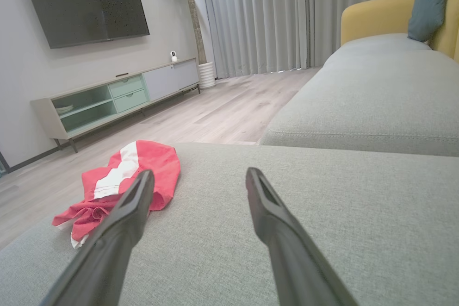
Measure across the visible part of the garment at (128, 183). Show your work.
Actual size ≈ 21.6 cm
Opposite edges: (53, 218), (178, 161)
Size in the image = √((178 − 53)² + (218 − 161)²) = 137 px
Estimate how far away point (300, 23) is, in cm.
309.2
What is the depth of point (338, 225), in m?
0.229
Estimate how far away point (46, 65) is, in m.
2.014
